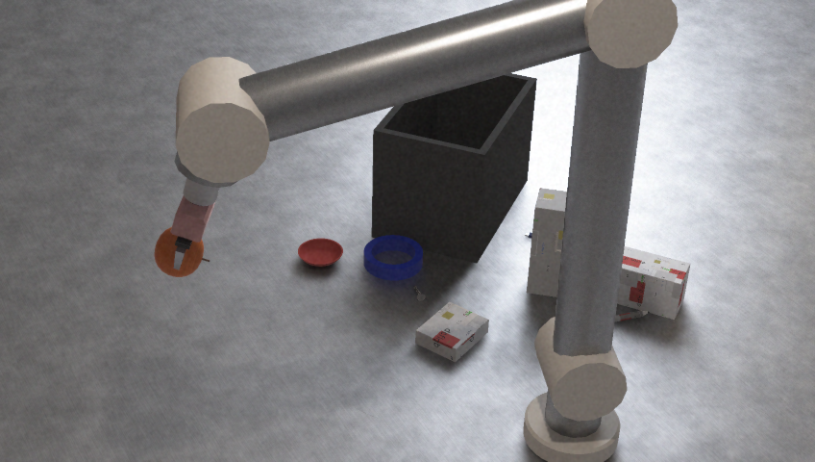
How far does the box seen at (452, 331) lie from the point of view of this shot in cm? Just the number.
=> 205
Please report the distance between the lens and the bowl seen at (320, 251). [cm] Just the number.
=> 226
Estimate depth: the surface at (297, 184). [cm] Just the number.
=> 245
